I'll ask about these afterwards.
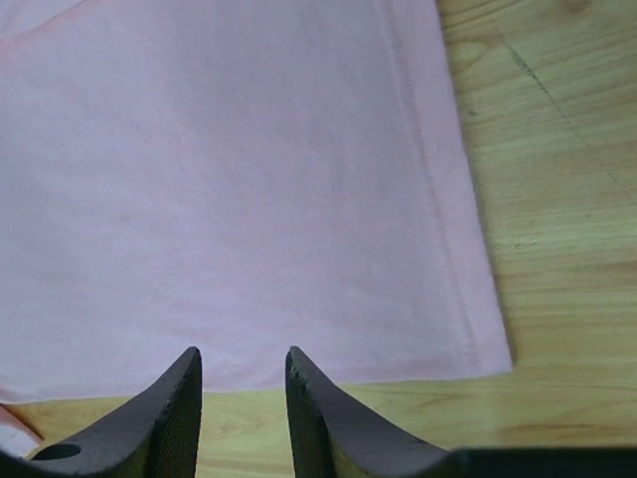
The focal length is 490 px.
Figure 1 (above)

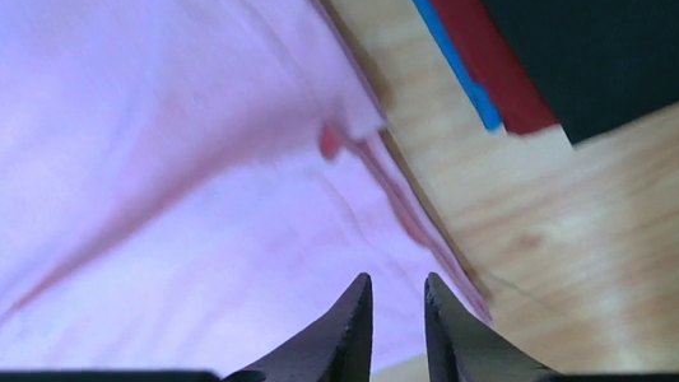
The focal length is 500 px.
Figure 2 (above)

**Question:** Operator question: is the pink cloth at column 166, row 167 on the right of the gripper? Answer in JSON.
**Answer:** {"result": false}

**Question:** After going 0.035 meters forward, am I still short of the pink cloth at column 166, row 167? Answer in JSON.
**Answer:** {"result": true}

